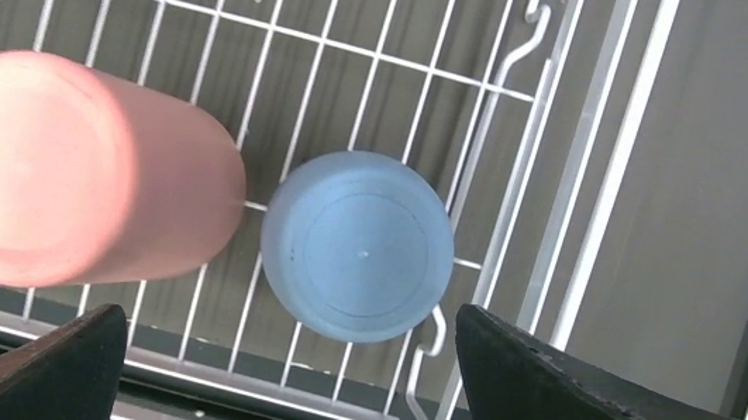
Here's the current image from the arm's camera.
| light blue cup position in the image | 357,244 |
